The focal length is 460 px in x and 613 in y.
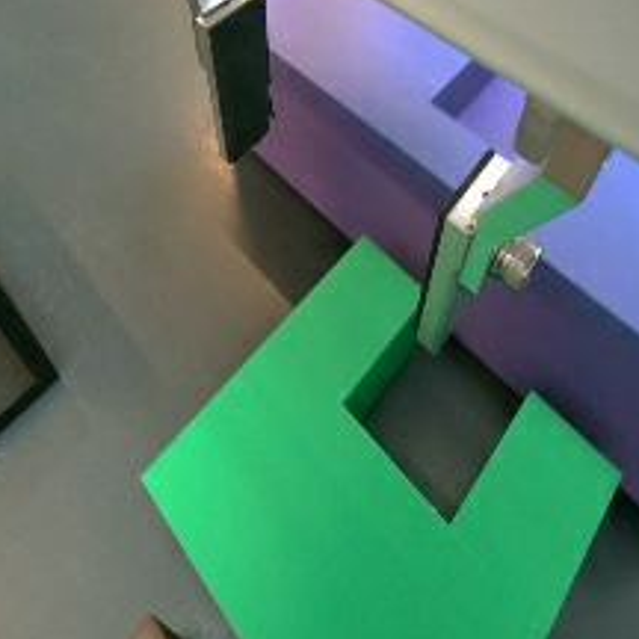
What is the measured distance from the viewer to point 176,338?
0.187 m

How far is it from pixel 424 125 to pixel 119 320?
5.29 inches

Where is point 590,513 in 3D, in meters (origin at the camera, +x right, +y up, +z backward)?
(0.076, -0.041, -0.130)

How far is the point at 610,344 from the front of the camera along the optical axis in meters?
0.136

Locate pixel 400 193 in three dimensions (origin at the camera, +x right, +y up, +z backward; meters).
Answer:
(0.030, 0.035, -0.170)

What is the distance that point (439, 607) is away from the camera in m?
0.119

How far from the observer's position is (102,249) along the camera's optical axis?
0.207m

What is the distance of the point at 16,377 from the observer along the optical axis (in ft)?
0.562

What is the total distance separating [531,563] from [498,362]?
0.205 ft

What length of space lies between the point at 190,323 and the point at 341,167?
7.9 centimetres

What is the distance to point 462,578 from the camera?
122 millimetres

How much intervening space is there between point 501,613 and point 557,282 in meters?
0.072

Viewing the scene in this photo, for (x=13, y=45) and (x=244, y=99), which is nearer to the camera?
(x=244, y=99)

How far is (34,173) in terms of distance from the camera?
0.747 feet

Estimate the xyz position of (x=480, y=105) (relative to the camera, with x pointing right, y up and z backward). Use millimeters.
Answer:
(71, 71, -203)

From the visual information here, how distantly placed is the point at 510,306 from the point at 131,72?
231 millimetres

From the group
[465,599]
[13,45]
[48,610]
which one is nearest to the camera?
[465,599]

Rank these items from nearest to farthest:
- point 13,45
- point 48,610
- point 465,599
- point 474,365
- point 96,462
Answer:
1. point 465,599
2. point 48,610
3. point 96,462
4. point 474,365
5. point 13,45

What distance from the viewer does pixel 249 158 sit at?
235 millimetres

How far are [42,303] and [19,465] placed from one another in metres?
0.056

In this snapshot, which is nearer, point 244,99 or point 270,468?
point 270,468

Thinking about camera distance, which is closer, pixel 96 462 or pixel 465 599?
pixel 465 599

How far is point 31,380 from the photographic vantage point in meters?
0.171
